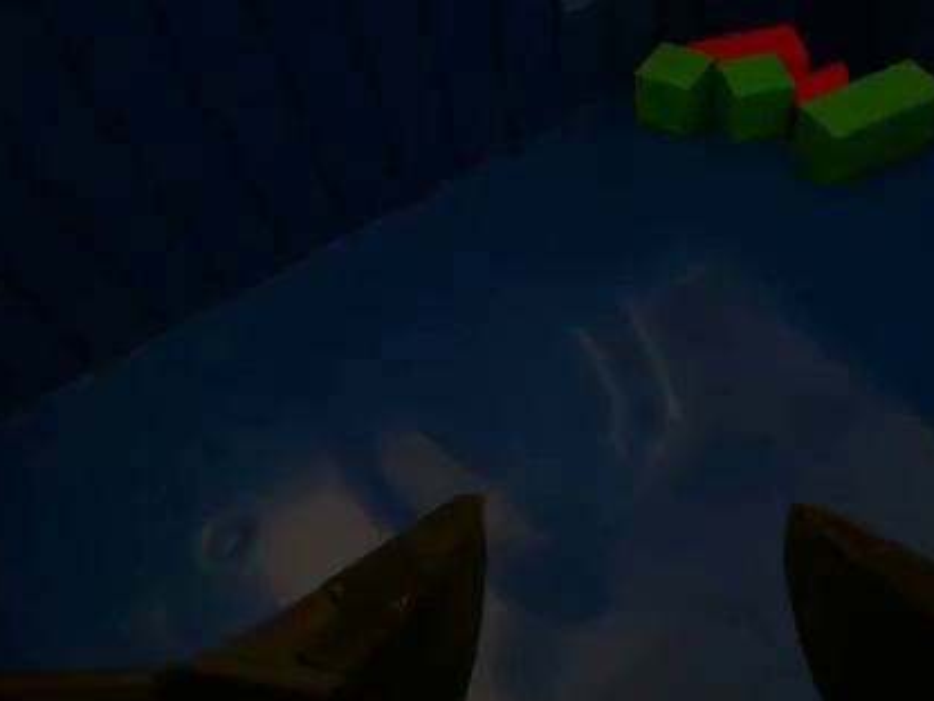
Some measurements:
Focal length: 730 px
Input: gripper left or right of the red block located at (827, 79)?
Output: Left.
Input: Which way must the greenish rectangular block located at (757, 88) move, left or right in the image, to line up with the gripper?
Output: Left.
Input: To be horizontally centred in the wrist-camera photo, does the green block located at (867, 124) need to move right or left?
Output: Left.
